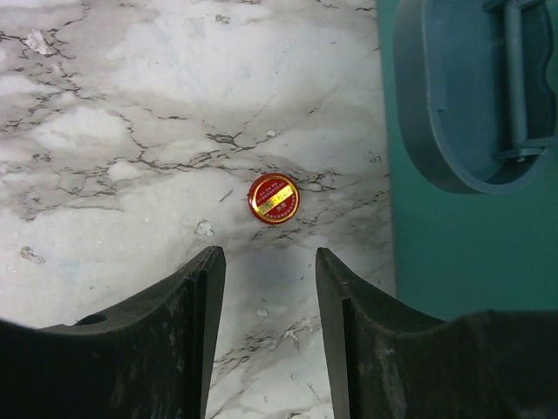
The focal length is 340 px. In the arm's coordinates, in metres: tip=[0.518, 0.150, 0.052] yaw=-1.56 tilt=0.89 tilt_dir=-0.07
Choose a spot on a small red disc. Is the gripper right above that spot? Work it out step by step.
Small red disc: pixel (274, 196)
Going straight down, the gripper lands at: (265, 250)
Gap right in the picture: about 0.005 m
Gap up in the picture: about 0.027 m
Picture right, in the arm's axes = (cos(yaw), sin(yaw)) = (cos(-1.56), sin(-1.56)) = (0.011, -1.000)
Picture up, in the arm's axes = (-sin(yaw), cos(yaw)) = (1.000, 0.011)
Move = gap right * picture right + gap up * picture up = 0.005 * (0.011, -1.000) + 0.027 * (1.000, 0.011) = (0.027, -0.005) m
Target = tip + move = (0.518, 0.150) + (0.027, -0.005) = (0.545, 0.145) m
Length of the move = sqrt(0.027^2 + (-0.005)^2) = 0.027 m
Lined up (within 0.02 m)? 0.027 >= 0.02, so no
